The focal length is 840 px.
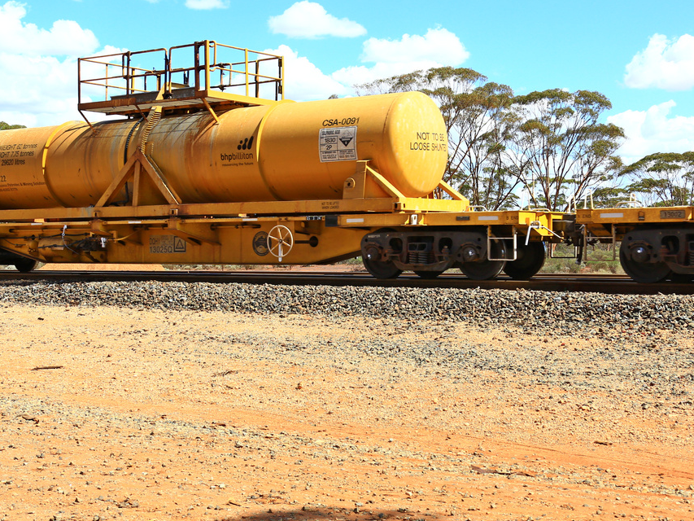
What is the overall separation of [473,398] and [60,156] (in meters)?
14.2

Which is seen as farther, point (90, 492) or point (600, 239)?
point (600, 239)

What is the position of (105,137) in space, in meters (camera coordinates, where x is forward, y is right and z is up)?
(18.44, -5.34, 2.73)

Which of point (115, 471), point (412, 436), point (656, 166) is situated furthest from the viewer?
point (656, 166)

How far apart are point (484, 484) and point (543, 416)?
195cm

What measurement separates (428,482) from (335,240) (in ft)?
35.4

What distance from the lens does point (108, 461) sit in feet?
18.1

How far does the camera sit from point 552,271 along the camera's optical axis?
23892 millimetres

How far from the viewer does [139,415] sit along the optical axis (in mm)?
7044

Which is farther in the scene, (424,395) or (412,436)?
(424,395)

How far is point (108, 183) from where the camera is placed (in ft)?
60.5

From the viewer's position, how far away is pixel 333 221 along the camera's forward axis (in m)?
15.2

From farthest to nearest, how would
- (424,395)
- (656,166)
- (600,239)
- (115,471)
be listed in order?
(656,166)
(600,239)
(424,395)
(115,471)

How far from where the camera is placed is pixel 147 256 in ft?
60.7

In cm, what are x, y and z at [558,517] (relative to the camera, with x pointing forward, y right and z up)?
(456, 114, -138)

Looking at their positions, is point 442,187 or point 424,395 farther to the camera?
point 442,187

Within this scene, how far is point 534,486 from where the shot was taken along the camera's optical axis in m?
5.15

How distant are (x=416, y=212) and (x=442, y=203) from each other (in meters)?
1.46

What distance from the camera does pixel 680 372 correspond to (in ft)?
27.0

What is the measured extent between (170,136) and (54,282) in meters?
3.77

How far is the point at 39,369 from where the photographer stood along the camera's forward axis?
9095 millimetres

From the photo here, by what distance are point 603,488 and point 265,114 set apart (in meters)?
12.2

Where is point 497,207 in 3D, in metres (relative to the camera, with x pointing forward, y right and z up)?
(45.27, 8.12, 2.84)
